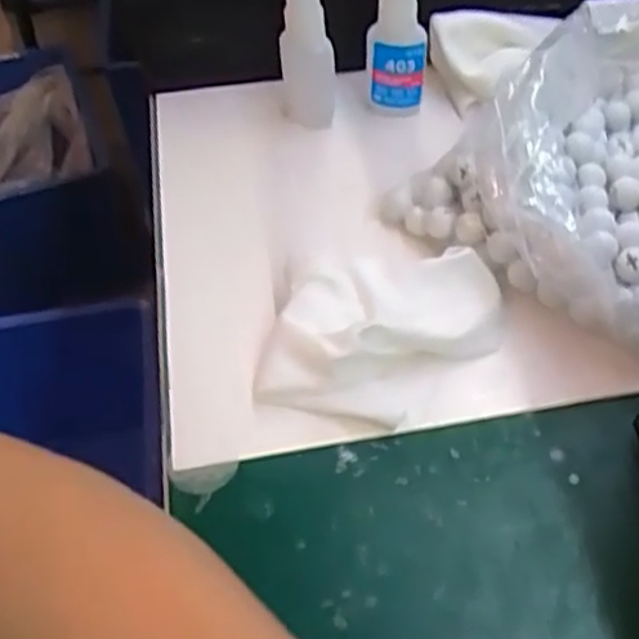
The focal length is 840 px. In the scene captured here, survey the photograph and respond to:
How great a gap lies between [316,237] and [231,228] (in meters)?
0.064

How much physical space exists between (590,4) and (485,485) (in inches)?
10.83

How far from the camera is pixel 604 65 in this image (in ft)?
1.546

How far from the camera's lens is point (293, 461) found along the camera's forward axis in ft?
1.181

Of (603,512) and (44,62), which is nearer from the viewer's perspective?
(603,512)

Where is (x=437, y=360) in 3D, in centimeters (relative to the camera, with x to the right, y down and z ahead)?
(5.4, 1.9, 38.3)

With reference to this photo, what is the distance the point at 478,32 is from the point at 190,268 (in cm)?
27.9

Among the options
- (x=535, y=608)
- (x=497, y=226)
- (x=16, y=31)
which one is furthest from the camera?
(x=16, y=31)

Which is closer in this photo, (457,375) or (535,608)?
(535,608)

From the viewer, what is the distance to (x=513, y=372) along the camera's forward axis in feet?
1.260

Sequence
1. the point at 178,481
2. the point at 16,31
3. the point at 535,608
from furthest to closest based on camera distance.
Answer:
the point at 16,31
the point at 178,481
the point at 535,608

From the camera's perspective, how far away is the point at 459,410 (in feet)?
1.214

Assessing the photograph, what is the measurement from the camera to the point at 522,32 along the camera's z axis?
0.511 metres

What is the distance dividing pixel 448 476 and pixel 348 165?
0.757 ft

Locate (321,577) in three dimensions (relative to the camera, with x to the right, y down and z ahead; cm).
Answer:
(0.1, 9.8, 32.6)

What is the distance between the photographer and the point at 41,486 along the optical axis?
0.316m

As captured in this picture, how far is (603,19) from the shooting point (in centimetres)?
45.4

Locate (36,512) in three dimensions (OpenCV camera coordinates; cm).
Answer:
(-9.9, 6.8, 30.9)

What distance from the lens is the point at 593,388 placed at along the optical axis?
14.89 inches

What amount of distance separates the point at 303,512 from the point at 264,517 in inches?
0.61

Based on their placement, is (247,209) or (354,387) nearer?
(354,387)

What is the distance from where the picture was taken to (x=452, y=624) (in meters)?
0.315

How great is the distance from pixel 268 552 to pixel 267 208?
29.5cm
